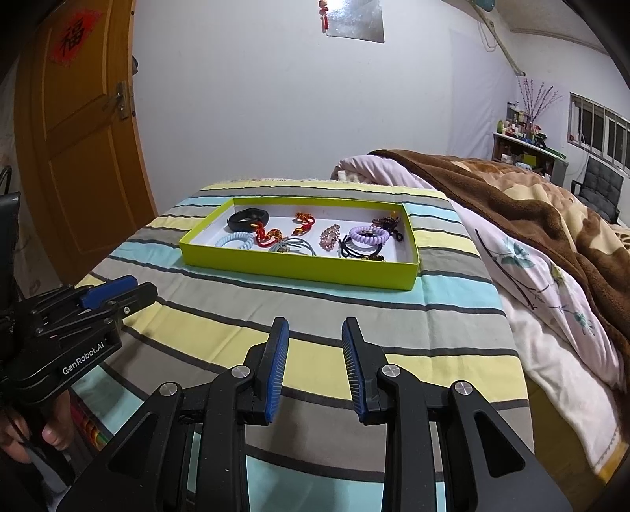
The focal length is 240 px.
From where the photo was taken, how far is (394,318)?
208 mm

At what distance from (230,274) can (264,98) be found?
125.9 cm

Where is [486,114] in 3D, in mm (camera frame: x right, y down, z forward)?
(1566, -1355, 1447)

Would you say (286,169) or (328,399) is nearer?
(328,399)

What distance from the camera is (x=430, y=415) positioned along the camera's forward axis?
64 mm

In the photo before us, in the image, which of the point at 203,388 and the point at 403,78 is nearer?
the point at 203,388

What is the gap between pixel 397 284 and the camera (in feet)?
0.766

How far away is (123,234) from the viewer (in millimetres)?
962

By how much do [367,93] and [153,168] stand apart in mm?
1380

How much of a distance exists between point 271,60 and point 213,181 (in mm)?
799

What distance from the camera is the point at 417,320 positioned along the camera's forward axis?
8.00 inches

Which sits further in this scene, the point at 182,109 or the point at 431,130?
the point at 431,130

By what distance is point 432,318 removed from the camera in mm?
202

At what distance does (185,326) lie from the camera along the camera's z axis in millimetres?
207

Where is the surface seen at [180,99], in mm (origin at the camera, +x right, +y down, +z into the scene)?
(-731, -910, 957)

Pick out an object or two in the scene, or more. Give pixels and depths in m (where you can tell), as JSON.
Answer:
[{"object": "lime-green tray", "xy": [299, 268], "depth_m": 0.246}, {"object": "pink beaded clip", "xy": [330, 236], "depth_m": 0.321}, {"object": "pink floral quilt", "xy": [543, 283]}, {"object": "black band", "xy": [248, 219]}, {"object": "light blue coil tie", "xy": [236, 240]}, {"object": "orange door", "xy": [79, 149]}]

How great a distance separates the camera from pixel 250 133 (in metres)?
1.198
